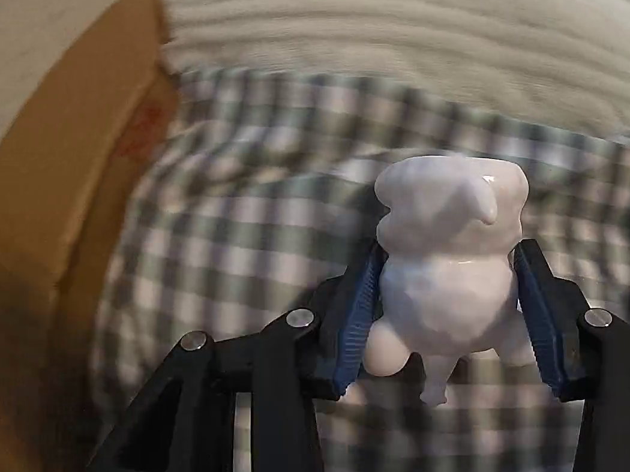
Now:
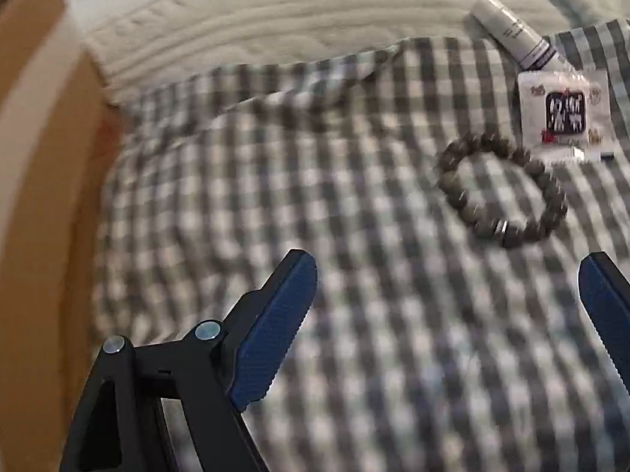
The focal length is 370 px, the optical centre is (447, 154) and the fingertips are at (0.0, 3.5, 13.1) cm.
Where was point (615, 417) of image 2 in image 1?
out of view
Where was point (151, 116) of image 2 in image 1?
[230, 113]
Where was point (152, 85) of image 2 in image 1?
[241, 63]
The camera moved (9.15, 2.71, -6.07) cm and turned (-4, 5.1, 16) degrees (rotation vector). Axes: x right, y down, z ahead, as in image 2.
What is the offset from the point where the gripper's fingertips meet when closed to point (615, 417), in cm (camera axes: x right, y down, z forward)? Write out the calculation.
Same point in image 1: out of view, so can't triangulate
Estimated depth ≈ 13.3 cm
Right of the camera ≈ 8.2 cm
Down from the camera ≈ 12.9 cm
From the fingertips = (right, down, depth) - fingertips = (8.2, 12.9, 13.3) - (0.0, 3.5, 13.1) = (8.2, 9.4, 0.2) cm
Would closing now pinch that exact spot? no
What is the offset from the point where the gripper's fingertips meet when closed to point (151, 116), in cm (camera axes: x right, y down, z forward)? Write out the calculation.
Same point in image 1: (230, 113)
Lens distortion: too large to triangulate
Estimated depth ≈ 19.0 cm
Right of the camera ≈ -20.0 cm
Down from the camera ≈ -2.6 cm
From the fingertips = (right, down, depth) - fingertips = (-20.0, -2.6, 19.0) - (0.0, 3.5, 13.1) = (-20.0, -6.1, 5.9) cm
Would closing now pinch that exact spot? no
